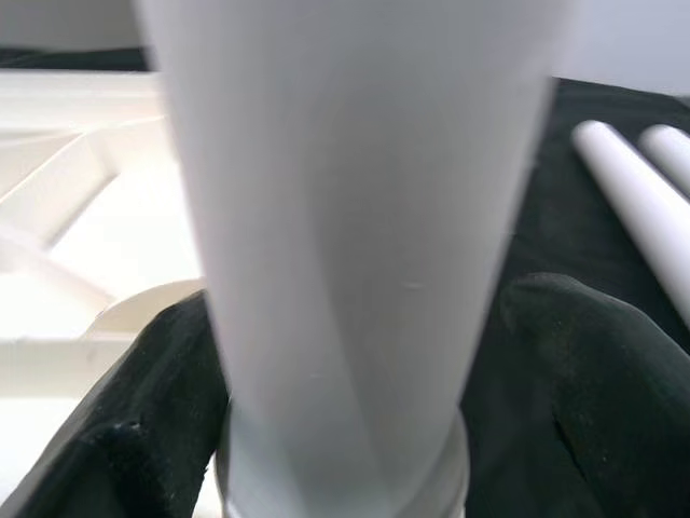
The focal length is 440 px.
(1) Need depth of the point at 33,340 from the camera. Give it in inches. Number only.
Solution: 5.8
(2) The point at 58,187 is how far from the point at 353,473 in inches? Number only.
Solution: 10.0
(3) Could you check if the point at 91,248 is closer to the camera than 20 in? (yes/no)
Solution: Yes
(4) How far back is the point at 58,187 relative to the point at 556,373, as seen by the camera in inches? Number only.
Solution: 6.7
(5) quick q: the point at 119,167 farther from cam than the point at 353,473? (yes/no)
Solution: Yes
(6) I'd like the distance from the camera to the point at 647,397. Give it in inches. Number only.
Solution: 2.4
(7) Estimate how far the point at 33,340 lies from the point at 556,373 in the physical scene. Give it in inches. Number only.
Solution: 6.3
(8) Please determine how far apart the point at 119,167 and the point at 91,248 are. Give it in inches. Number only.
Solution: 3.2
